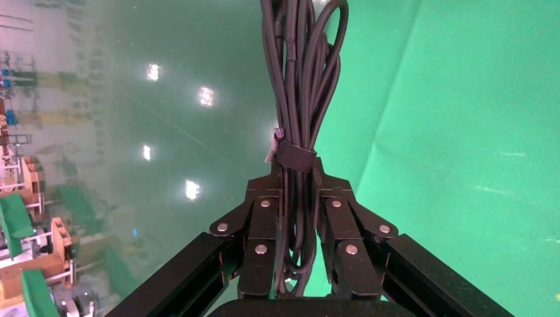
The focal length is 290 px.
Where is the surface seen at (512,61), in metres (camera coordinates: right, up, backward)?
(0.221, 0.096, -0.272)

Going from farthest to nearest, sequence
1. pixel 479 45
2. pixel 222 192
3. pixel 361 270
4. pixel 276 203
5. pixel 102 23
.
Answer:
pixel 102 23 > pixel 222 192 > pixel 479 45 > pixel 276 203 > pixel 361 270

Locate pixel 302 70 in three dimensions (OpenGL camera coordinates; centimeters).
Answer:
(1.0, 4.4, -13.9)

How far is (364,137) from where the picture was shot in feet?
1.224

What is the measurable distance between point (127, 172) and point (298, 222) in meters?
0.810

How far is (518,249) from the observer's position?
0.951 ft

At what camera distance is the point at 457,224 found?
0.321 meters

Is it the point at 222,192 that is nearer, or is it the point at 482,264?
the point at 482,264

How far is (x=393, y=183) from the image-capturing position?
35.9 cm

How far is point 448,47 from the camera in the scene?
0.987 ft

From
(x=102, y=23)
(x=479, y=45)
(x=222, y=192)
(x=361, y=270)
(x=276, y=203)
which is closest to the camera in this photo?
(x=361, y=270)

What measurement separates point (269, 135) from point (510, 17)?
32.2cm

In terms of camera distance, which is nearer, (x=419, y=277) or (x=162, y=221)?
(x=419, y=277)

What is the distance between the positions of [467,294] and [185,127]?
595 millimetres

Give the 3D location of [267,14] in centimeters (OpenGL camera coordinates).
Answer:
(-0.6, 7.0, -13.6)

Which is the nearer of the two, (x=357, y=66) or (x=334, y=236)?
(x=334, y=236)

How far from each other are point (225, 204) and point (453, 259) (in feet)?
1.279

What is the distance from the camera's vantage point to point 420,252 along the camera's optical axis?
9.6 centimetres

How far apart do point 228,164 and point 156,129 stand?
260 mm

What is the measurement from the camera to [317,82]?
0.472ft

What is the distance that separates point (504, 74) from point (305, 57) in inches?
9.90

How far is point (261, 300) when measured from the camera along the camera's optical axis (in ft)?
0.228

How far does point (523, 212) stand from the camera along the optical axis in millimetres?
284
